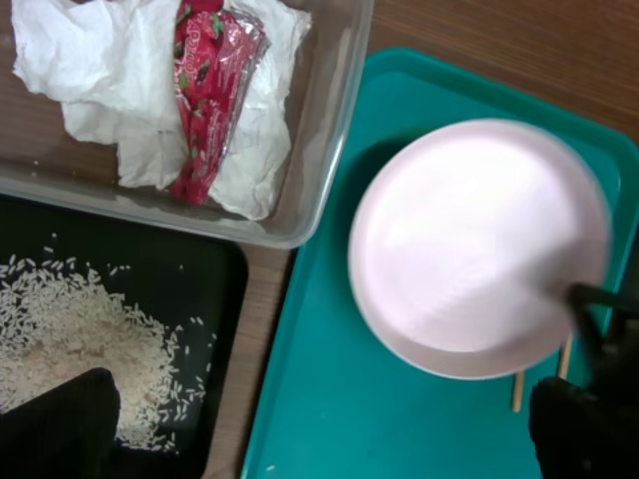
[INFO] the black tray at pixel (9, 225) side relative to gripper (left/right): left
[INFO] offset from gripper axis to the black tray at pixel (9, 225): left by 21.7 centimeters, down by 4.8 centimeters
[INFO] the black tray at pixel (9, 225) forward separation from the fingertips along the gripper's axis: 19.7 centimeters
